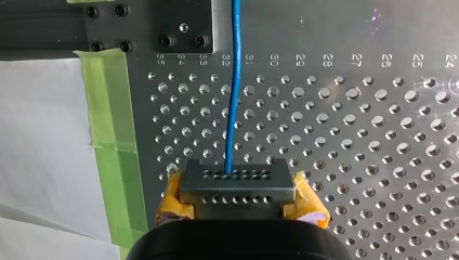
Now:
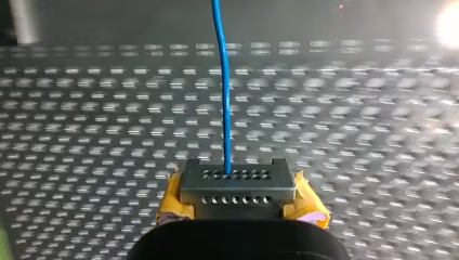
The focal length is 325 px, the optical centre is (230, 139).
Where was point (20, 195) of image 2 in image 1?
hidden
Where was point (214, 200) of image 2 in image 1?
moved
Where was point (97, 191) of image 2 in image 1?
hidden
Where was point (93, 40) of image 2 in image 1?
[295, 49]
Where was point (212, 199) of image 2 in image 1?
moved
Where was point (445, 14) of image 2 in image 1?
out of view
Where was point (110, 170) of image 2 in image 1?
hidden
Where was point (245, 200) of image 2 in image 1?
moved
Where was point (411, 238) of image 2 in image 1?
out of view
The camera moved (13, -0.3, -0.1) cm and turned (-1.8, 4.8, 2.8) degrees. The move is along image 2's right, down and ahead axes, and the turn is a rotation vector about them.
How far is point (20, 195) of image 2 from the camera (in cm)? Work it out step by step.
Same point in image 1: hidden, so can't triangulate
Depth by eye ≈ 32.5 cm
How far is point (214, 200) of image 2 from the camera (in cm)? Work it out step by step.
Same point in image 1: it moved, so can't triangulate
Depth by eye ≈ 11.8 cm
